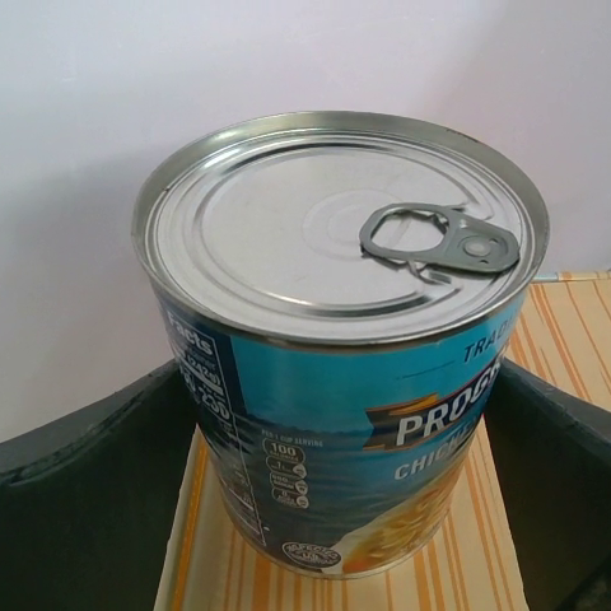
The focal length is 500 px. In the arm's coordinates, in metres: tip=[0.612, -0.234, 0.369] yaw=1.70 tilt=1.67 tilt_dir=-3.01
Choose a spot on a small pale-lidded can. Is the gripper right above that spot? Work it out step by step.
Small pale-lidded can: at (340, 261)
Where the gripper would land: (338, 368)
Gap right in the image ≈ 0.001 m
Gap up in the image ≈ -0.022 m (measured in the arm's xy plane; from this camera angle, the point appears above the landing spot)
Image right, in the arm's axes = (cos(yaw), sin(yaw)) = (cos(1.70), sin(1.70)) = (-0.129, 0.992)
Image up, in the arm's axes = (-sin(yaw), cos(yaw)) = (-0.992, -0.129)
Move = gap right × image right + gap up × image up = 0.001 × (-0.129, 0.992) + (-0.022) × (-0.992, -0.129) = (0.022, 0.004) m
Goal = tip + move = (0.612, -0.234) + (0.022, 0.004) = (0.634, -0.230) m
Length of the move = √(0.022² + 0.004²) = 0.022 m
Lined up (within 0.02 m)? 0.022 ≥ 0.02, so no
